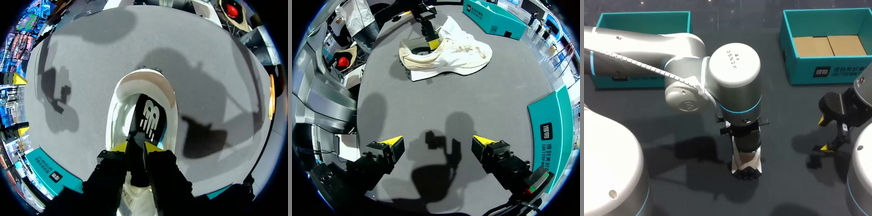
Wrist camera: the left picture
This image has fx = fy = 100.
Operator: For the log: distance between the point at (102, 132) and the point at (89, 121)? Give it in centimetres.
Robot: 4.2 cm
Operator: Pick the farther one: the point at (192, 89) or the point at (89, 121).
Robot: the point at (89, 121)
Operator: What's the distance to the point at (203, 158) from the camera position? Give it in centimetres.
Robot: 18.2 cm
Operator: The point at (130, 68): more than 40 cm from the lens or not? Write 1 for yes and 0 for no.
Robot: 0
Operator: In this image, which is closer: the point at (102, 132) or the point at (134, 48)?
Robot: the point at (134, 48)
